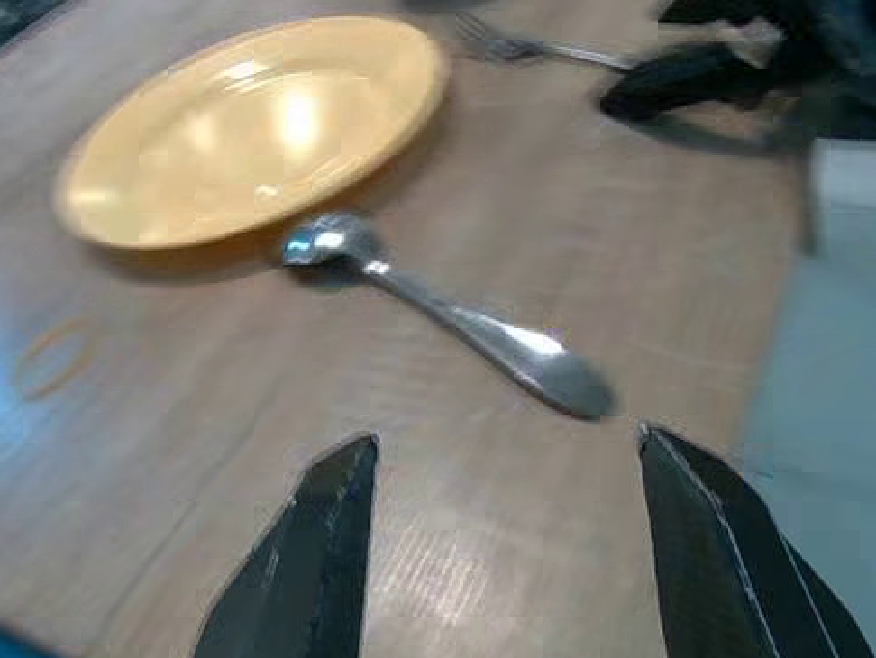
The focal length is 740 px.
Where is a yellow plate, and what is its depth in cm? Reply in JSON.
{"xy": [213, 127], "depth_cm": 42.0}
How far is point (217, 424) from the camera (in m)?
0.268
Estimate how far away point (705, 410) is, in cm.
22.3
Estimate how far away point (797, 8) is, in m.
0.275
